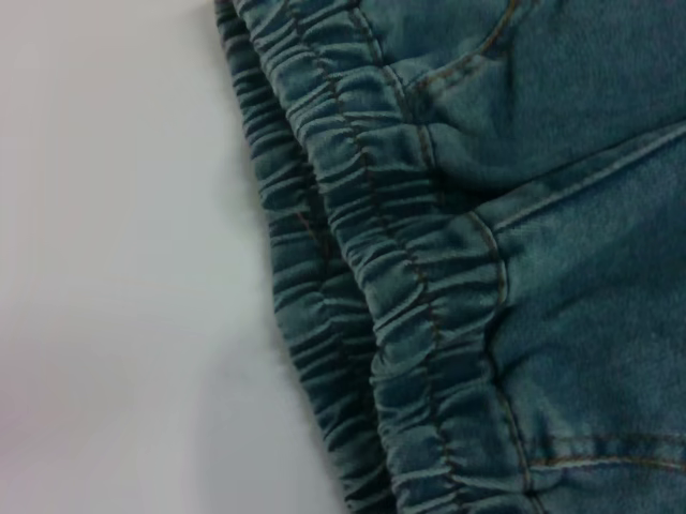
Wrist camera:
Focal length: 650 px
Is the puckered waistband near (x=408, y=322) less than 8.4 cm from the camera? (yes/no) -> no
Tell me if point (x=495, y=59) is beyond 10 cm from the camera. (yes/no) -> yes
Depth reading at point (x=238, y=301)? Reply in plain English. -> It's about 22.2 cm away.
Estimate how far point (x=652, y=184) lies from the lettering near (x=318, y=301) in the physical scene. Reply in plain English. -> The camera can't see the lettering from here.
